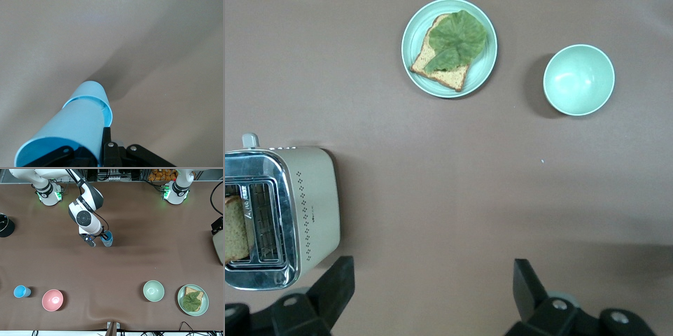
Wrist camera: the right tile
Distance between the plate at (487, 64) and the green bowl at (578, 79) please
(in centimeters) 19.1 centimeters
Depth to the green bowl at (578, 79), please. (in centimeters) 56.0 centimeters
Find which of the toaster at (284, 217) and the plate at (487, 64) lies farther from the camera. the plate
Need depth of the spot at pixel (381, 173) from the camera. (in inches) 24.5 inches
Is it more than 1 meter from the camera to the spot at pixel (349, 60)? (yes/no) no
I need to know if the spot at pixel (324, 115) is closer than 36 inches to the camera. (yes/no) yes
